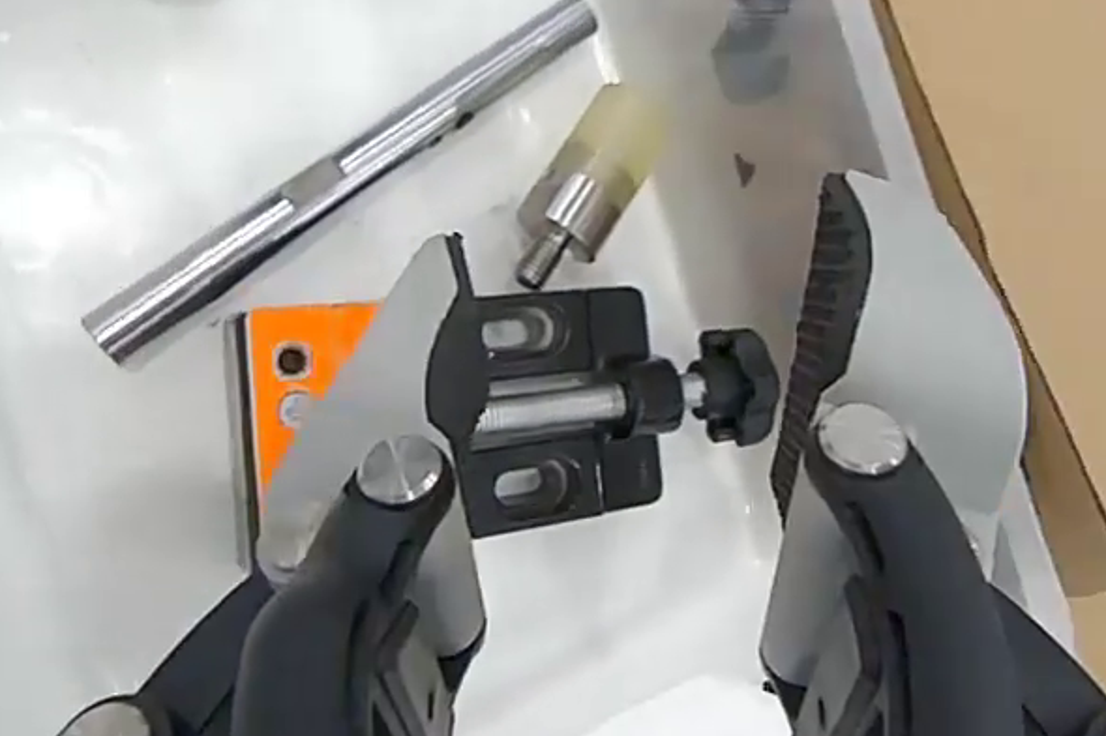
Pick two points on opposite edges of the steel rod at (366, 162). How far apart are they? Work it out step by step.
Real span: about 14.7 cm
Opposite edges: (97, 343), (593, 11)
Span in pixels = sqrt((593 - 97)^2 + (343 - 11)^2) = 597 px
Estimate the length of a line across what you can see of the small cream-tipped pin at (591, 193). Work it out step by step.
Real span: about 2.4 cm
Opposite edges: (548, 165), (623, 214)
Span in pixels = sqrt((623 - 548)^2 + (214 - 165)^2) = 90 px
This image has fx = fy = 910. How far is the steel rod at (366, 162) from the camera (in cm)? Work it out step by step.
Distance = focal length * real span / span in pixels = 910 * 14.7 / 597 = 22.4 cm
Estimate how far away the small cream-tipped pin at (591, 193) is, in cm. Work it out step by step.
Distance = focal length * real span / span in pixels = 910 * 2.4 / 90 = 24.3 cm
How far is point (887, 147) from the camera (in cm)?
19.4
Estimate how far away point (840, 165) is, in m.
0.20
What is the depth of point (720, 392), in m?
0.23
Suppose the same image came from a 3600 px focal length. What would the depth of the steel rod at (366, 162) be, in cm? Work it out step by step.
Distance = focal length * real span / span in pixels = 3600 * 14.7 / 597 = 88.6 cm
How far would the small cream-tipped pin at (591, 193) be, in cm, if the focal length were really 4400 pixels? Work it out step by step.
Distance = focal length * real span / span in pixels = 4400 * 2.4 / 90 = 117.3 cm
